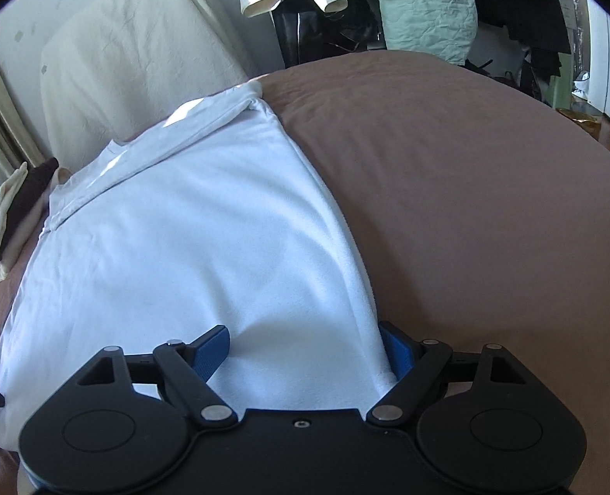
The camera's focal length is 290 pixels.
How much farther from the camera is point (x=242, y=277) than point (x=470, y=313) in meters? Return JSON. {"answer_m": 0.052}
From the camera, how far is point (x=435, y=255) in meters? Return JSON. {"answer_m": 0.152}
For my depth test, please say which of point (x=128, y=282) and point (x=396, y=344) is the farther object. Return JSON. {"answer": "point (x=128, y=282)"}
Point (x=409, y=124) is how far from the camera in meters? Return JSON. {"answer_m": 0.262}
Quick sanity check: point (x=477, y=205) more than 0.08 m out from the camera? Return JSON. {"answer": true}
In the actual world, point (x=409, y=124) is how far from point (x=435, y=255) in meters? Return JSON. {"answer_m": 0.174}
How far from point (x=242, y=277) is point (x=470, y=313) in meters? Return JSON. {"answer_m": 0.132}
